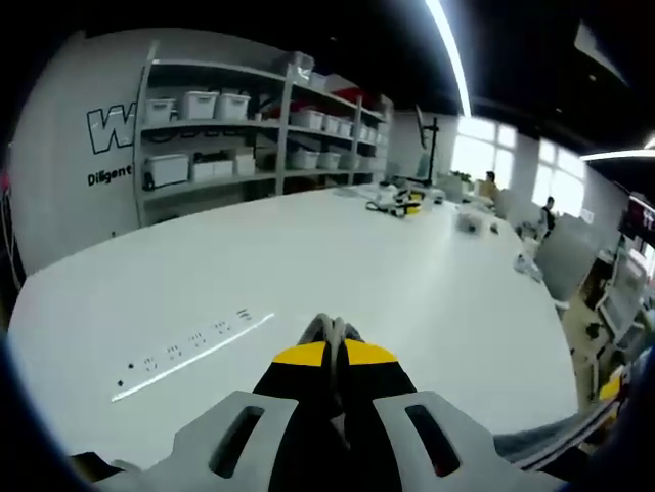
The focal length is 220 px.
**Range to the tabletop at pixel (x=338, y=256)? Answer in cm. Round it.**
51 cm

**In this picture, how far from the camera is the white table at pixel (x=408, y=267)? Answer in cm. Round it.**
49 cm

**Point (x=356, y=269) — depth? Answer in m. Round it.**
0.46 m

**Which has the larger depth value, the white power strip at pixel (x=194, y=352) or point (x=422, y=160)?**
point (x=422, y=160)

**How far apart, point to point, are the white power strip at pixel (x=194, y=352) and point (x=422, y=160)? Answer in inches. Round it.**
84 in

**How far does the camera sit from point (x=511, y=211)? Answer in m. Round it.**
2.57 m

